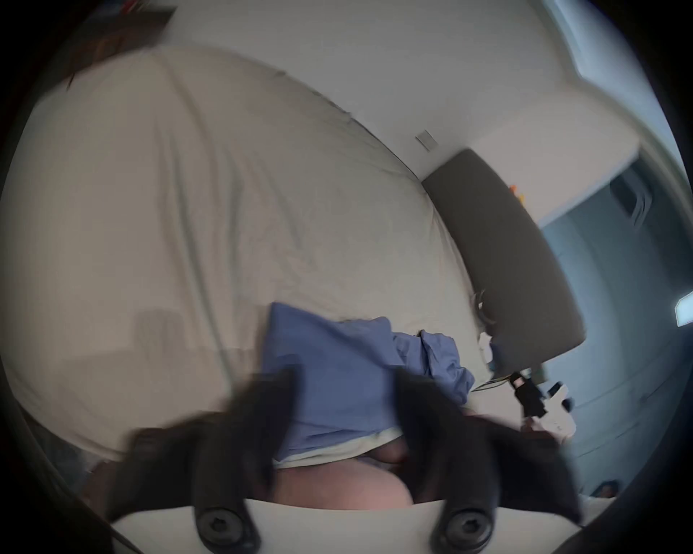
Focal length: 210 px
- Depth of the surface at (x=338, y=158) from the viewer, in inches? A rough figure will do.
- Roughly 21 in
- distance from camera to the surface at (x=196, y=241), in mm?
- Roughly 177 mm
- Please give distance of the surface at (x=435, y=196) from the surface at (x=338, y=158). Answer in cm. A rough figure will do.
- Roughly 108 cm
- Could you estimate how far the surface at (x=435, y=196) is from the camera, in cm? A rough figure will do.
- Roughly 133 cm
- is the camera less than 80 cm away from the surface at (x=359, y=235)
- Yes
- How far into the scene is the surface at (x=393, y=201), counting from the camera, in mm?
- Roughly 659 mm
